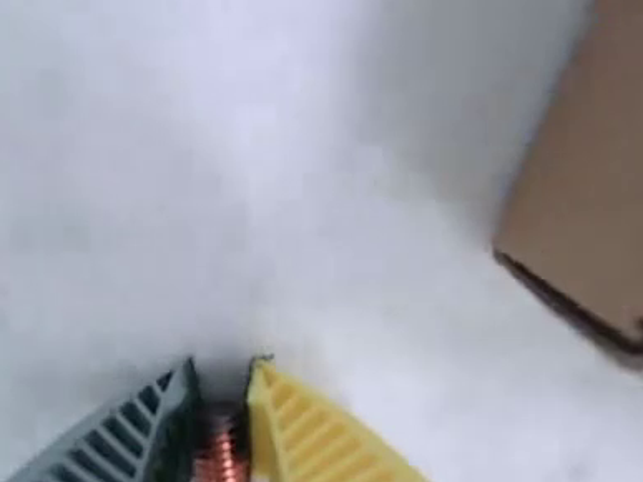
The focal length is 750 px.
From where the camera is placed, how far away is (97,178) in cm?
11.0

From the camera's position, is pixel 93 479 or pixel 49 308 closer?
pixel 93 479

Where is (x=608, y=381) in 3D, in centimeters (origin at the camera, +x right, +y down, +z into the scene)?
(4.8, 2.4, 13.1)

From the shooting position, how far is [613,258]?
0.321 ft

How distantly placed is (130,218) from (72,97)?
0.020 m

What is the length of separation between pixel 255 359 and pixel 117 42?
0.053m

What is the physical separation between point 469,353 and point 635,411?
32 mm

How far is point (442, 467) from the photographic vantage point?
0.132m

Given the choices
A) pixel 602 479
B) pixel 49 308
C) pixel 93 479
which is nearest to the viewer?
pixel 93 479

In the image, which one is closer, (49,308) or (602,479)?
(49,308)

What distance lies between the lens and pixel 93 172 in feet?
0.360

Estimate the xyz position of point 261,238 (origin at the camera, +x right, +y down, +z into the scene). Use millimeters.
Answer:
(-9, 0, 116)

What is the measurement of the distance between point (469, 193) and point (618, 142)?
0.077 ft

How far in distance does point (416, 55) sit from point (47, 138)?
56 millimetres

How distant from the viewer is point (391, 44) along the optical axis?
0.365ft

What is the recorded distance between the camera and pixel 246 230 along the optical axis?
0.116m

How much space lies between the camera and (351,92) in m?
0.112

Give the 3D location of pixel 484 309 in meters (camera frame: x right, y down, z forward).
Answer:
(0.026, 0.011, 0.125)

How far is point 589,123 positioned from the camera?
0.109 metres

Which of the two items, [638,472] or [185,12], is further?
[638,472]

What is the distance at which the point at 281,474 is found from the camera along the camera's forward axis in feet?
0.333

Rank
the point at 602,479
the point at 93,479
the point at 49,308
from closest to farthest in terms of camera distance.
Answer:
the point at 93,479 → the point at 49,308 → the point at 602,479

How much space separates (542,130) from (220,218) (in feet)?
0.167
